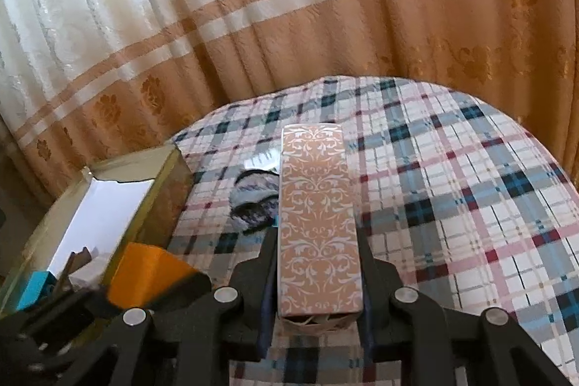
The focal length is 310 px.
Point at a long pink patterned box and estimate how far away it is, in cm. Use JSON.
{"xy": [318, 246], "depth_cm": 9.1}
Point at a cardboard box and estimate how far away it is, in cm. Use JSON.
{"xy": [153, 222], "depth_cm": 26.4}
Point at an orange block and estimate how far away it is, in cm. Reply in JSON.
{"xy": [147, 271], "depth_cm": 12.8}
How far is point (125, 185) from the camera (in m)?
0.375
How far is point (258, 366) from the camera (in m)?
0.158
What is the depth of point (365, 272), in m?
0.087
